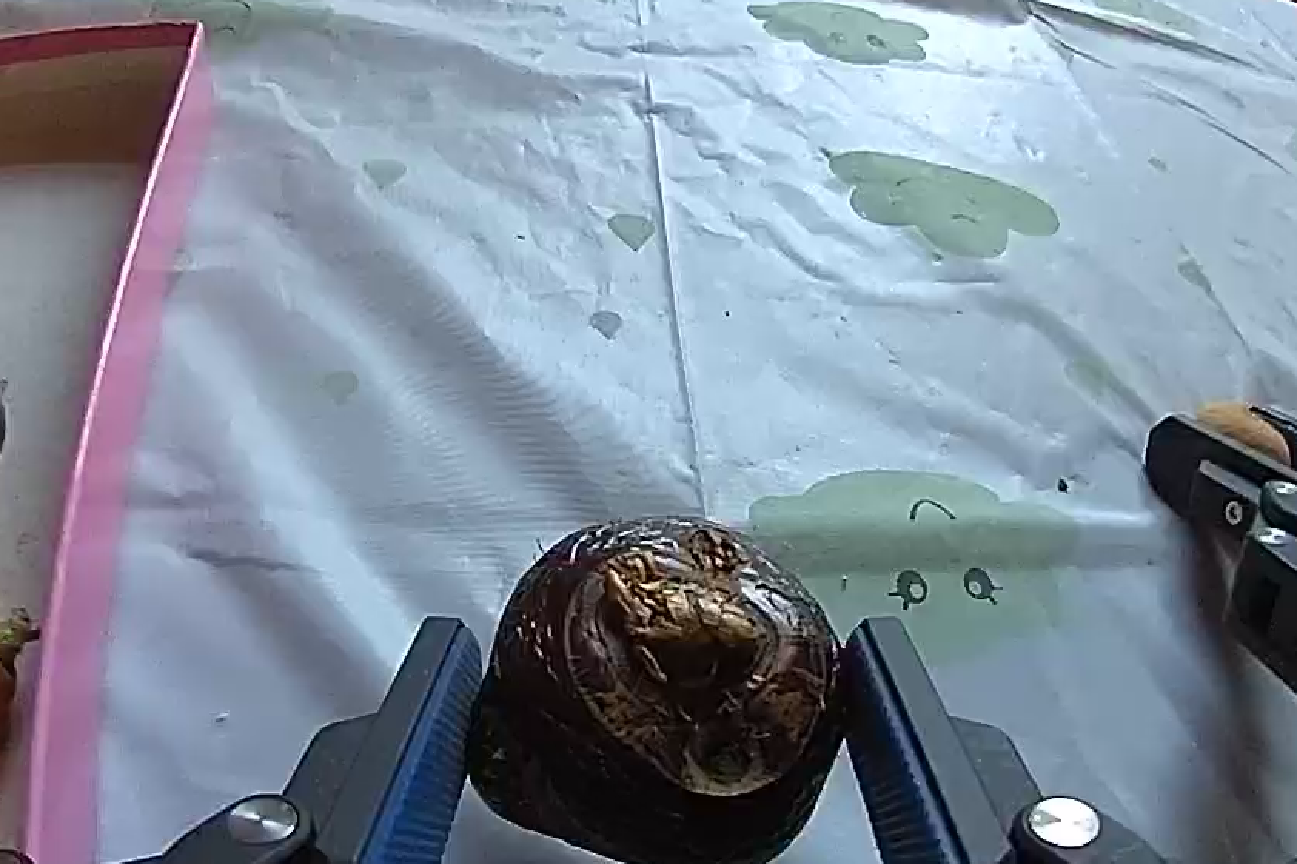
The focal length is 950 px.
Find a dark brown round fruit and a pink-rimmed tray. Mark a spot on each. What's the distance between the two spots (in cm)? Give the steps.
Dark brown round fruit: at (664, 699), depth ≈ 10.1 cm
Pink-rimmed tray: at (124, 298), depth ≈ 15.1 cm
Difference across the image ≈ 10.9 cm
Depth difference = 15.1 - 10.1 = 5.0 cm
Distance = √(difference across the image² + depth difference²) = √(10.9² + 5.0²) = 12.0 cm
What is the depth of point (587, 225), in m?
0.229
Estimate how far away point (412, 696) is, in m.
0.095
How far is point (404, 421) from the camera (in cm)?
18.1
